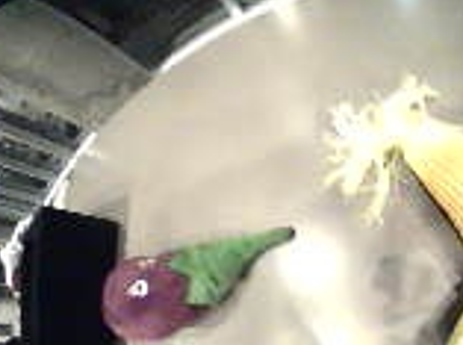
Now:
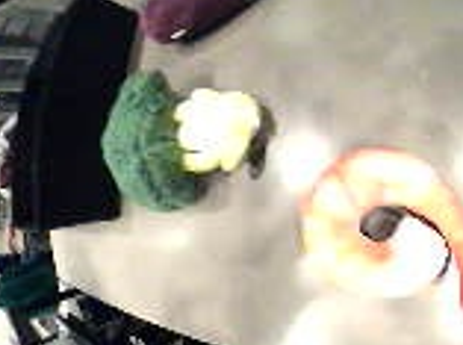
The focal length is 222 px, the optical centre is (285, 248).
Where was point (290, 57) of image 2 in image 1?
out of view
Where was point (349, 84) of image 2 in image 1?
out of view
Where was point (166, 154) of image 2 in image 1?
out of view
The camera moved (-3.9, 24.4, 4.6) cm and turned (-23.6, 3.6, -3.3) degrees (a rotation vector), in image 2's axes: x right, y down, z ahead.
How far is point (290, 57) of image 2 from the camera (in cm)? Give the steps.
Same point in image 1: out of view, so can't triangulate
Estimated depth ≈ 17.7 cm
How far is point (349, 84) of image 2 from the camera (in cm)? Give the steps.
Same point in image 1: out of view, so can't triangulate
Estimated depth ≈ 16.6 cm
